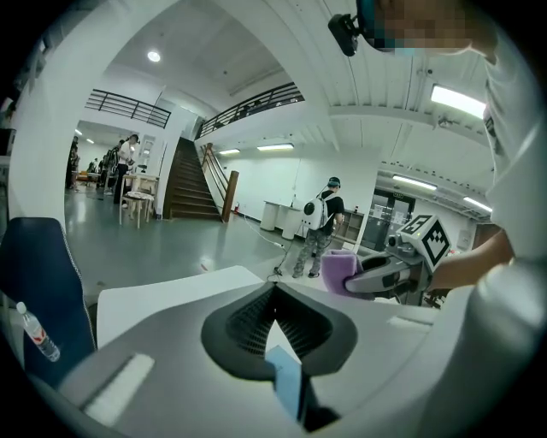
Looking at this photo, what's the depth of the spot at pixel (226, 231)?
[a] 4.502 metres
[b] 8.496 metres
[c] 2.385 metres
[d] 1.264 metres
c
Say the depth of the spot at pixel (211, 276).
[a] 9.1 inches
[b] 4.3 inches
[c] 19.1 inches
c
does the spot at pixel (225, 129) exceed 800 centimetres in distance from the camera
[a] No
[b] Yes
a
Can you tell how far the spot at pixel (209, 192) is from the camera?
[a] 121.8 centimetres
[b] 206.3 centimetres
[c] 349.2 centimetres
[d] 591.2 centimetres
c
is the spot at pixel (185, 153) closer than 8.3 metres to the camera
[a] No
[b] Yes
b
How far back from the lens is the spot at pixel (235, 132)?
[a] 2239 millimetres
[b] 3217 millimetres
b
